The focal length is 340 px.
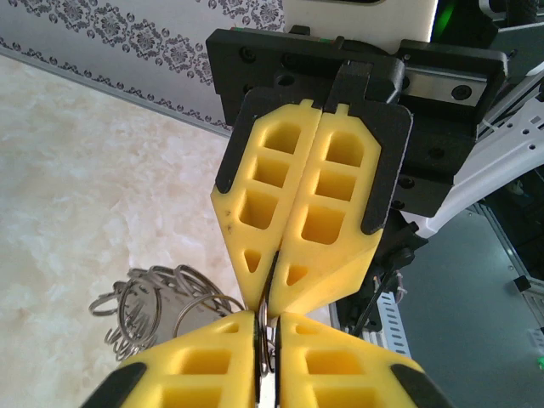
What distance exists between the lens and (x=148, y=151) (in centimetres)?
52.2

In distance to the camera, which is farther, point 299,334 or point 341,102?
point 341,102

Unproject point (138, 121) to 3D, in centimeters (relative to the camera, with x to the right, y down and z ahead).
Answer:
(-21.3, -14.1, 55.5)

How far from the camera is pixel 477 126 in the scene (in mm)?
120

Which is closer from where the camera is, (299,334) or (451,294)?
(299,334)

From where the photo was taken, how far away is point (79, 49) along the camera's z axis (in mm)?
597

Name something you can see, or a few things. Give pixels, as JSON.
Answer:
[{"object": "keyring", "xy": [267, 327]}]

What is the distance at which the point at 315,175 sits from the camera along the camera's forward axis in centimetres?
9.6

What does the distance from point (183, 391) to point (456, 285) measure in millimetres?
708

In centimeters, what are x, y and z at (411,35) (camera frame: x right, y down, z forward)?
(4.9, -5.8, 11.1)

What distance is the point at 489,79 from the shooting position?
4.27 inches

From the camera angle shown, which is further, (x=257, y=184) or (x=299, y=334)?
(x=257, y=184)

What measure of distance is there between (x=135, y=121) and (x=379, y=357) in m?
0.567

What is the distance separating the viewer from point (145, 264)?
0.405m

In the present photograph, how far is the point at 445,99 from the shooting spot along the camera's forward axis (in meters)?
0.117

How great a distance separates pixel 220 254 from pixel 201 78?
0.362 metres

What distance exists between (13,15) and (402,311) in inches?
31.90

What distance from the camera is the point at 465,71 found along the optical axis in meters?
0.110
